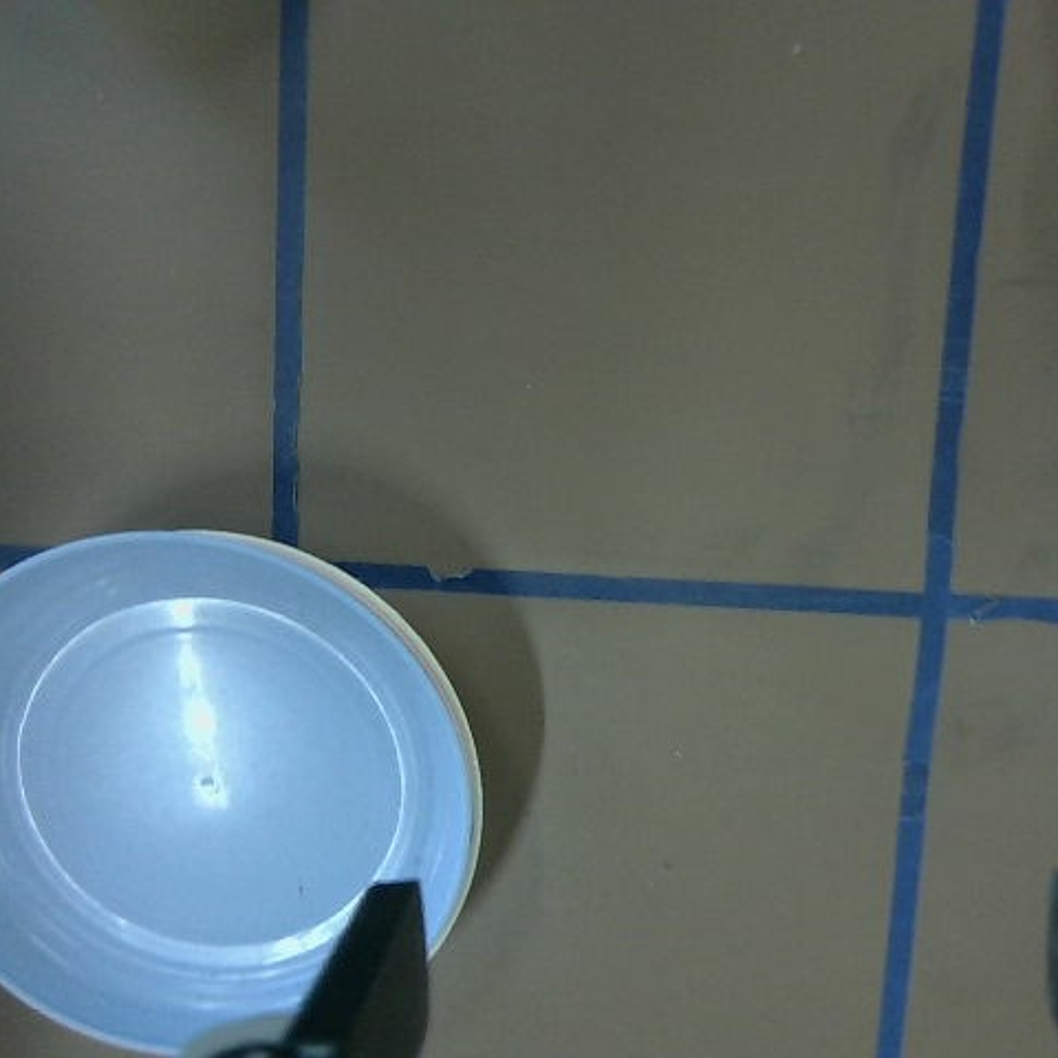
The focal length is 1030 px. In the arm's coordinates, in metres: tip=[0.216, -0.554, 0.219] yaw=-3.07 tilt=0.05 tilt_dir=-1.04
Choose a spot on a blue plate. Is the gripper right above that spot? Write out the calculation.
Blue plate: pixel (206, 739)
Spot straight below the gripper: (702, 642)
Gap right in the image: about -0.190 m
Gap up in the image: about -0.035 m
Image right, in the arm's axes = (cos(yaw), sin(yaw)) = (cos(-3.07), sin(-3.07)) = (-0.997, -0.072)
Image up, in the arm's axes = (-sin(yaw), cos(yaw)) = (0.072, -0.997)
Move = gap right * image right + gap up * image up = -0.190 * (-0.997, -0.072) + (-0.035) * (0.072, -0.997) = (0.187, 0.049) m
New position = tip + move = (0.216, -0.554) + (0.187, 0.049) = (0.403, -0.505) m
Length of the move = sqrt(0.187^2 + 0.049^2) = 0.193 m
Lined up (within 0.02 m)? 0.193 >= 0.02, so no
